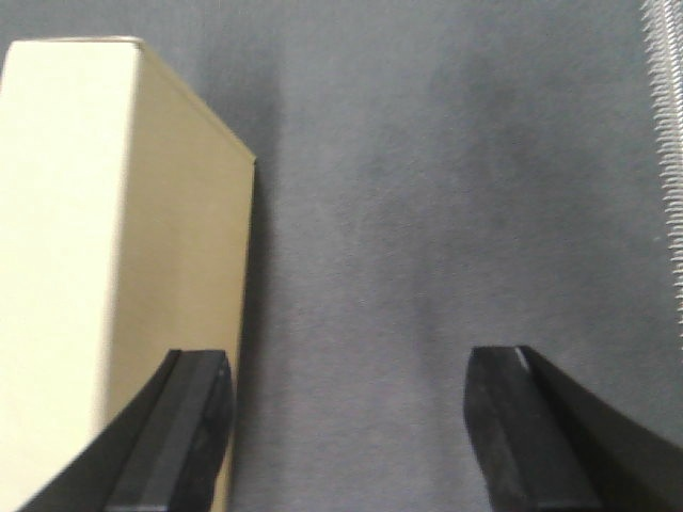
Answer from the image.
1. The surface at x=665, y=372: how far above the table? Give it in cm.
0.0 cm.
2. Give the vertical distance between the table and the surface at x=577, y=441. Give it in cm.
24.3 cm.
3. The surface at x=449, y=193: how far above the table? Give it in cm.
0.0 cm.
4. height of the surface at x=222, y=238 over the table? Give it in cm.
4.5 cm.
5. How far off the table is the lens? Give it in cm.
33.0 cm.
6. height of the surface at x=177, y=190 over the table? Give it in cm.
10.5 cm.
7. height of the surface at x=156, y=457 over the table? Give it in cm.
25.4 cm.
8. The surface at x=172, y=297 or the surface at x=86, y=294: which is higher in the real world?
The surface at x=86, y=294.
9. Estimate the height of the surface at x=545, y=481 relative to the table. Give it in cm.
24.9 cm.
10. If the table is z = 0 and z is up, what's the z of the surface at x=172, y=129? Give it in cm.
11.7 cm.
